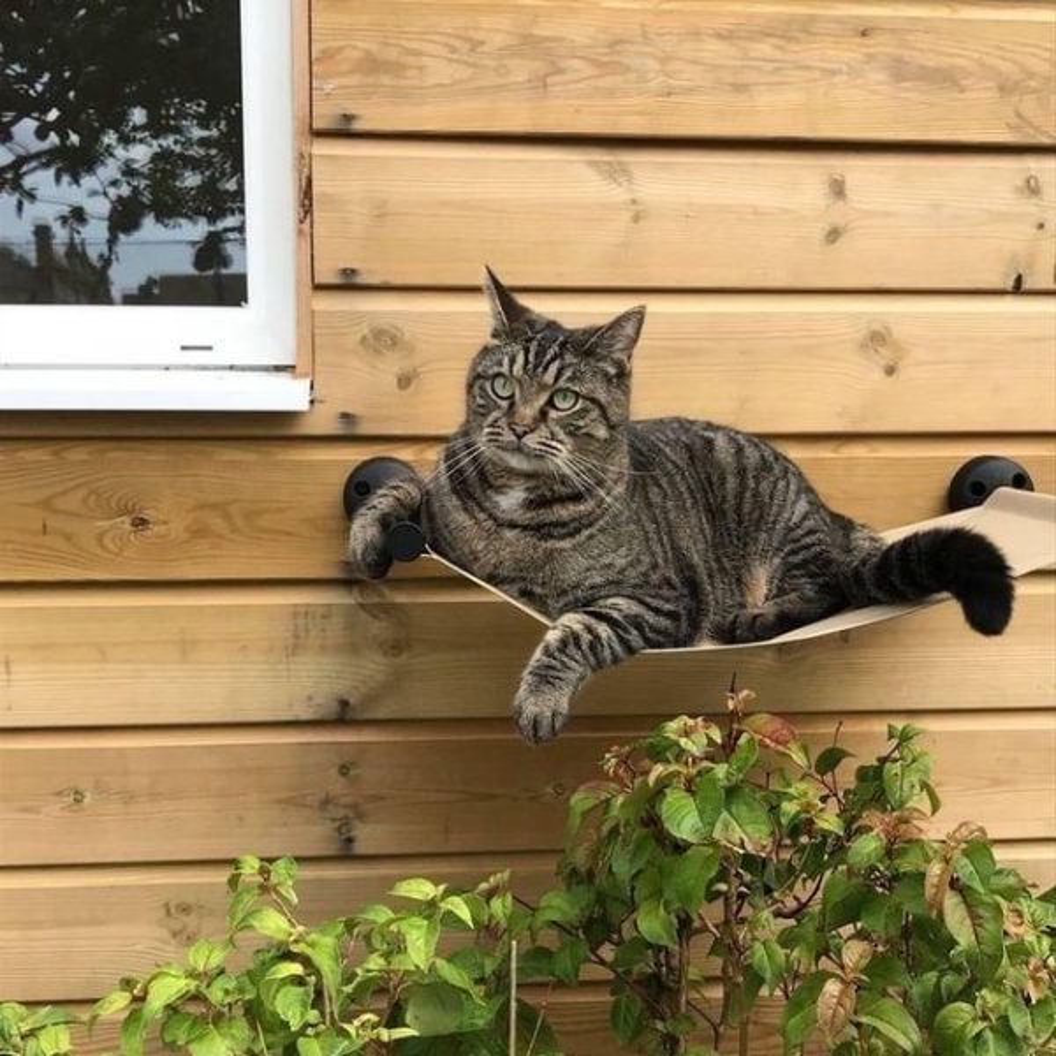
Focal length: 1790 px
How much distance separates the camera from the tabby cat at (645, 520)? about 51.6 in
